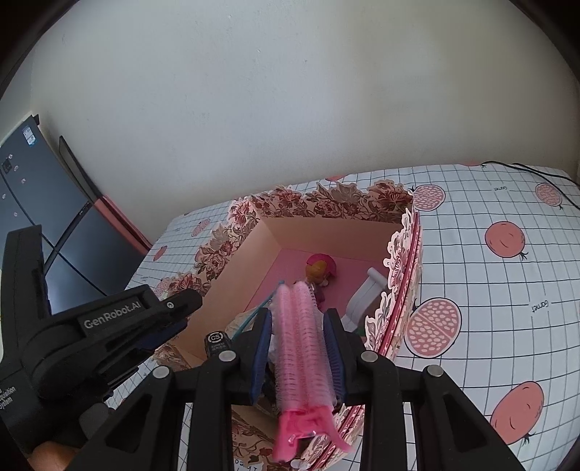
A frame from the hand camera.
[request] How far does point (169, 272) lie from the point of view of this shot? Tell me briefly.
[reply] Roughly 54.2 centimetres from the viewpoint.
[request] Report the depth value at the floral-edged box at (232, 275). Tell me briefly.
[reply] 30.3 centimetres, roughly.
[request] Point (409, 393) and point (444, 174): which of them is farther from the lens? Answer in a sentence.
[reply] That would be point (444, 174).
[request] Of point (429, 334) and point (373, 261), which lies nearer to the camera? Tell me briefly.
[reply] point (429, 334)
